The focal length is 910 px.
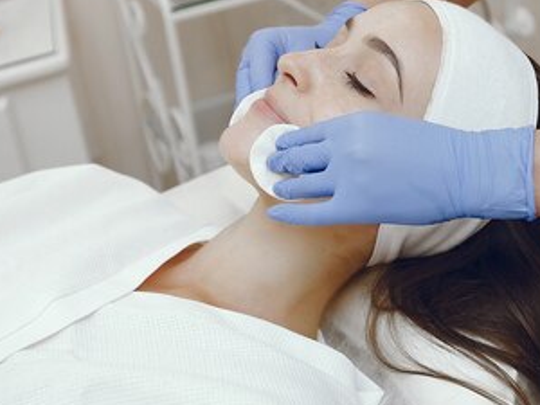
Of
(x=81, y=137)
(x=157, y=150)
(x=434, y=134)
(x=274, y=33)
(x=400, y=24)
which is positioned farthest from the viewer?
(x=157, y=150)

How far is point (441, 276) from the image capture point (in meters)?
1.10

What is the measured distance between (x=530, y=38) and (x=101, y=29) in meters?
1.12

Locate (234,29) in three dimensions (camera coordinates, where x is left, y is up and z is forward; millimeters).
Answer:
(80, 403, 2138)

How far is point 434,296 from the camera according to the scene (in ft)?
3.52

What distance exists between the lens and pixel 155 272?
1.11 meters

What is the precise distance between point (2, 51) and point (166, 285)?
2.39 ft

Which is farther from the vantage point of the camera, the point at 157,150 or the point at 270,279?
the point at 157,150

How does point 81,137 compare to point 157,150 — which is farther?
point 157,150

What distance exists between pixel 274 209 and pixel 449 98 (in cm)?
24

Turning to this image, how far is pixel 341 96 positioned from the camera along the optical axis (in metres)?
1.01

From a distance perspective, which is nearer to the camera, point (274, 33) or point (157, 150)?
point (274, 33)

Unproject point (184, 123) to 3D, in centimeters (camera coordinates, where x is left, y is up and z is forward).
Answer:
(16, 15, 178)

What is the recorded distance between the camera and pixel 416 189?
856 millimetres

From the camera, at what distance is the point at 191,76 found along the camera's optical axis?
2179 millimetres

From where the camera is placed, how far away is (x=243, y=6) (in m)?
2.11

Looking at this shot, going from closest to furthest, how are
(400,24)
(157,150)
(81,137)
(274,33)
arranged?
1. (400,24)
2. (274,33)
3. (81,137)
4. (157,150)

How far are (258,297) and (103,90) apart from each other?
1.23 m

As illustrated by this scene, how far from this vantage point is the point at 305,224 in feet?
2.96

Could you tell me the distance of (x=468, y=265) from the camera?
1.11 metres

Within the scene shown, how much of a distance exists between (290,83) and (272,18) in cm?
115

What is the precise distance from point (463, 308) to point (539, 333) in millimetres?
91

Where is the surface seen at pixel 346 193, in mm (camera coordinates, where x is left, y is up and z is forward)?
(-74, 9, 872)
